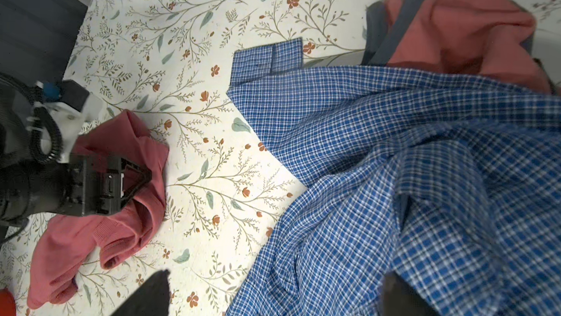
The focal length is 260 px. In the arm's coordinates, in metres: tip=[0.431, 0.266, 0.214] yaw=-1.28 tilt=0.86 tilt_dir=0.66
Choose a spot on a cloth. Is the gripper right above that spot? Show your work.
Cloth: at (482, 186)
Spot straight below the gripper: (337, 253)
Gap right in the picture: about 0.090 m
Gap up in the picture: about 0.038 m
Picture right, in the arm's axes = (cos(yaw), sin(yaw)) = (cos(-1.28), sin(-1.28)) = (0.287, -0.958)
Picture up, in the arm's axes = (-sin(yaw), cos(yaw)) = (0.958, 0.287)
Move = gap right * picture right + gap up * picture up = 0.090 * (0.287, -0.958) + 0.038 * (0.958, 0.287) = (0.062, -0.075) m
Goal = tip + move = (0.431, 0.266) + (0.062, -0.075) = (0.493, 0.191) m
Length of the move = sqrt(0.062^2 + (-0.075)^2) = 0.097 m
Lined up (within 0.02 m)? 0.097 >= 0.02, so no
